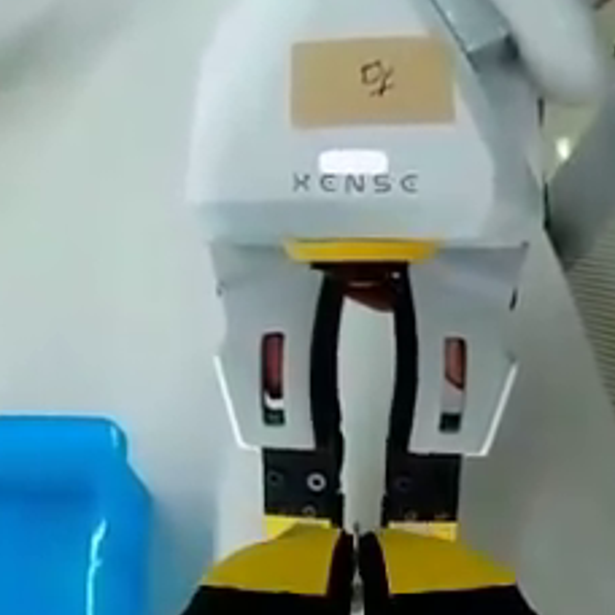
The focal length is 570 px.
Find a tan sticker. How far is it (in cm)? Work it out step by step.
Location: (370, 79)
Edges: (291, 85), (450, 78)
Span in pixels = √((450 − 291)² + (85 − 78)²) = 159 px
Actual span ≈ 2.5 cm
Distance = focal length × actual span ÷ span in pixels = 570 × 2.5 ÷ 159 = 9.0 cm
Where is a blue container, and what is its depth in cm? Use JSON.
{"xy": [4, 554], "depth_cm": 19.5}
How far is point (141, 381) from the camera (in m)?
0.263
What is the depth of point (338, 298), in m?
0.161
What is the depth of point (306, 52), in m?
0.087
